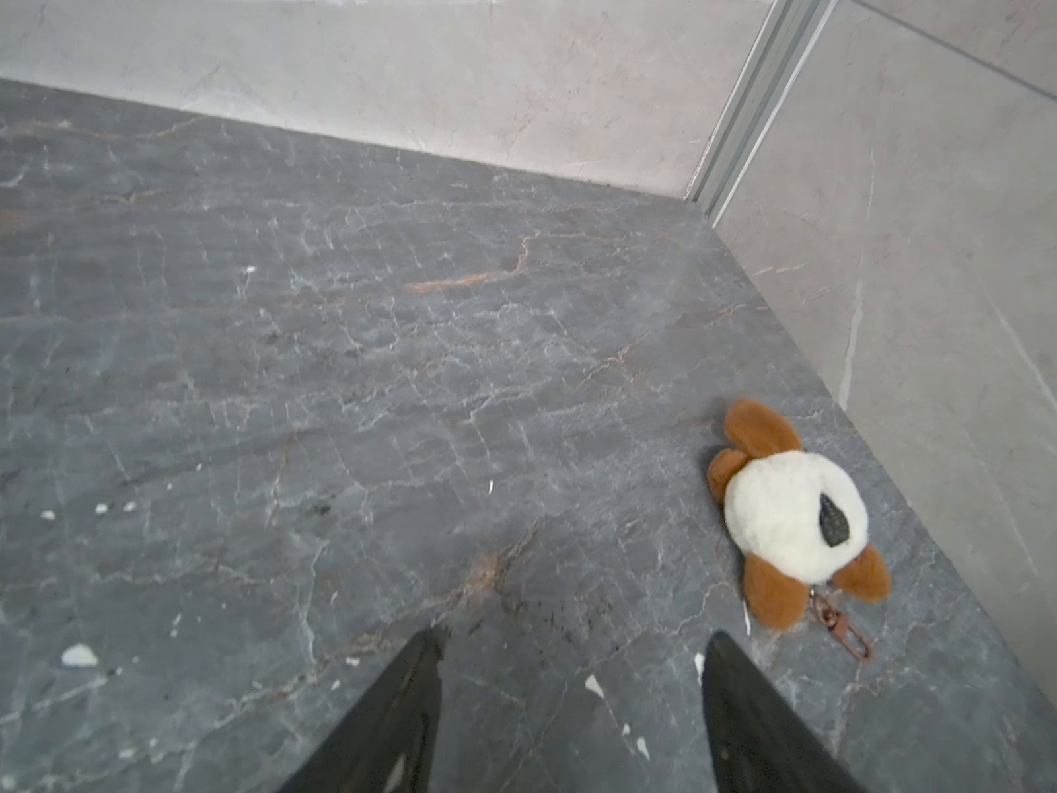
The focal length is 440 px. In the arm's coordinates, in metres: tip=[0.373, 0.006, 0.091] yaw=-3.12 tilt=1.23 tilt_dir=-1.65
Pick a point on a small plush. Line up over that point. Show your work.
Small plush: pixel (797, 521)
Spot straight below the gripper: (520, 724)
Gap right in the picture: about 0.115 m
Gap up in the picture: about 0.074 m
Picture right, in the arm's axes = (cos(yaw), sin(yaw)) = (cos(-3.12), sin(-3.12)) = (-1.000, -0.022)
Picture up, in the arm's axes = (-sin(yaw), cos(yaw)) = (0.022, -1.000)
Move = gap right * picture right + gap up * picture up = 0.115 * (-1.000, -0.022) + 0.074 * (0.022, -1.000) = (-0.113, -0.077) m
New position = tip + move = (0.373, 0.006) + (-0.113, -0.077) = (0.260, -0.071) m
Distance to move = sqrt((-0.113)^2 + (-0.077)^2) = 0.137 m
Lined up to begin with (within 0.02 m)? 0.137 >= 0.02, so no
